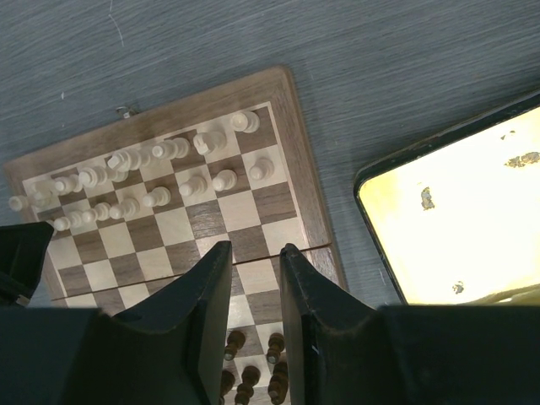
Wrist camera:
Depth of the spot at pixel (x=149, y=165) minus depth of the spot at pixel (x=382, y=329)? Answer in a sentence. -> Depth-wise, the spot at pixel (x=149, y=165) exceeds the spot at pixel (x=382, y=329) by 26.4 cm.
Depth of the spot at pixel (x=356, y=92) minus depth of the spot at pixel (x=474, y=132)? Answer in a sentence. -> Depth-wise, the spot at pixel (x=356, y=92) exceeds the spot at pixel (x=474, y=132) by 5.6 cm.
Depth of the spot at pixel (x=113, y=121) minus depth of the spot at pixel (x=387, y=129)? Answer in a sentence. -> Depth-wise, the spot at pixel (x=113, y=121) exceeds the spot at pixel (x=387, y=129) by 4.6 cm.
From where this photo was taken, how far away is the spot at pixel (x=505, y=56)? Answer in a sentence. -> The camera is separated from the spot at pixel (x=505, y=56) by 26.5 cm.
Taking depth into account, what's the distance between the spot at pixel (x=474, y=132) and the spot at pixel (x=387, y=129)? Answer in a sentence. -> From the spot at pixel (x=474, y=132) to the spot at pixel (x=387, y=129) it is 6.9 cm.
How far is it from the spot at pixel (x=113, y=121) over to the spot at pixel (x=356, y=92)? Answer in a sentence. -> The vector from the spot at pixel (x=113, y=121) to the spot at pixel (x=356, y=92) has a length of 22.0 cm.
